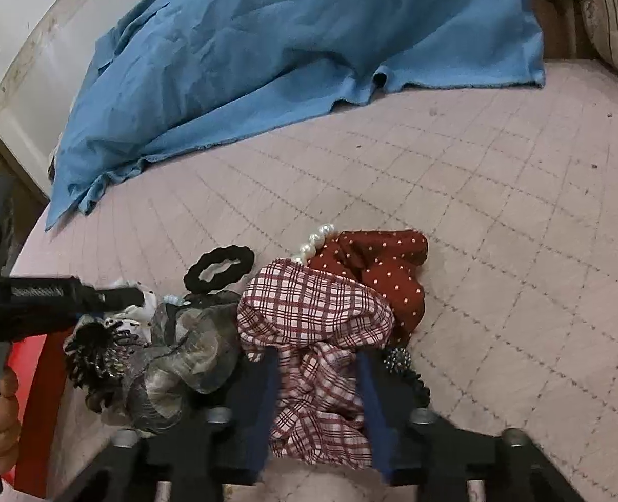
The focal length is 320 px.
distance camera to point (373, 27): 33.4 cm.
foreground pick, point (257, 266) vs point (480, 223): Point (480, 223).
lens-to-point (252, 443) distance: 6.5 cm.
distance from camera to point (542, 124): 21.5 cm.
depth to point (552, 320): 12.2 cm.
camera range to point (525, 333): 12.5 cm.
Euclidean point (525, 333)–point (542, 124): 21.4 cm.
